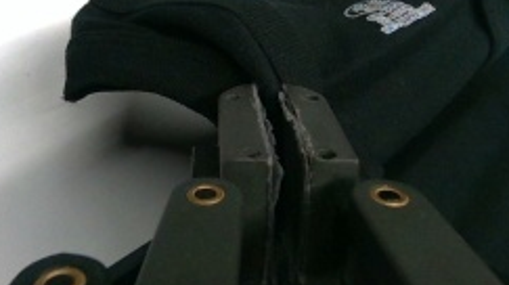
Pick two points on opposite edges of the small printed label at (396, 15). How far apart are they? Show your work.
Actual size: about 3.5 cm
Edge pixels: (344, 15), (428, 15)
Size in the image = 428 - 344 = 84 px
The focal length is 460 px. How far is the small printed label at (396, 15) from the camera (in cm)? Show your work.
Depth = focal length * actual size / size in the image = 460 * 3.5 / 84 = 19.2 cm
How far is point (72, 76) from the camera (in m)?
0.143
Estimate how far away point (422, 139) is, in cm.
23.2
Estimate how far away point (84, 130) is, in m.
0.176
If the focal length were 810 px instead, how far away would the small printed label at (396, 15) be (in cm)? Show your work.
Depth = focal length * actual size / size in the image = 810 * 3.5 / 84 = 33.8 cm
